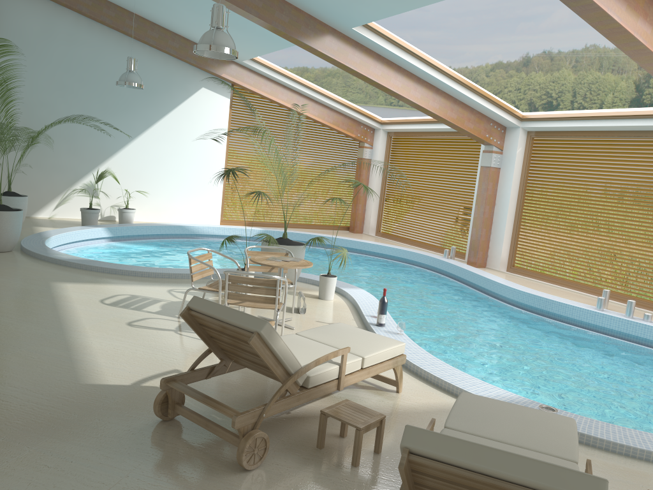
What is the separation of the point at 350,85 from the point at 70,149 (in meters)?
11.5

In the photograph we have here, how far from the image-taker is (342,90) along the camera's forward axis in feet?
70.2

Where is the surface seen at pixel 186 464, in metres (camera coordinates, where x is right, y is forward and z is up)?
(-0.81, 3.29, -1.27)

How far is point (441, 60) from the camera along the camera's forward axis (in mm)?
20548

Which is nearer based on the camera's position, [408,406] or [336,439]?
[336,439]

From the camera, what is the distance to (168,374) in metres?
4.59

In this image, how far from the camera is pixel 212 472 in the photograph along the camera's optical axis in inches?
127

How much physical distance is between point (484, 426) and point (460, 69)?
1901cm

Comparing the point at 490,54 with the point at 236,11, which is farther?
the point at 490,54

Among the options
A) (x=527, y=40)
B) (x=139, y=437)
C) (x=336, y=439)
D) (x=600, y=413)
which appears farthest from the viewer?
(x=527, y=40)

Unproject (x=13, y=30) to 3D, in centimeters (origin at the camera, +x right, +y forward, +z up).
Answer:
(-659, 1189, 451)

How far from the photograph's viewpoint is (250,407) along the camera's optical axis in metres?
4.14

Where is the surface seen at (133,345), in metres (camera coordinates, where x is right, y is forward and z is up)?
(-1.76, 5.17, -0.92)

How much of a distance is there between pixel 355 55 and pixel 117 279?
5596 millimetres

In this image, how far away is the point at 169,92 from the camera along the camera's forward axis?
13.7 metres

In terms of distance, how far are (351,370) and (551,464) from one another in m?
2.24

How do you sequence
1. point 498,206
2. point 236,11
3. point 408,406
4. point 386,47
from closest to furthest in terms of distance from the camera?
point 408,406, point 236,11, point 386,47, point 498,206

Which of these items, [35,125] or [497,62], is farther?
[497,62]

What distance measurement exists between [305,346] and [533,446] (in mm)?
1791

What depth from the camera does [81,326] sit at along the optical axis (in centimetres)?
553

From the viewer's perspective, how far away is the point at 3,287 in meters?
6.65

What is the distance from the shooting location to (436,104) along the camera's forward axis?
11.0 meters

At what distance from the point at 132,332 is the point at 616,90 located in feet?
55.3
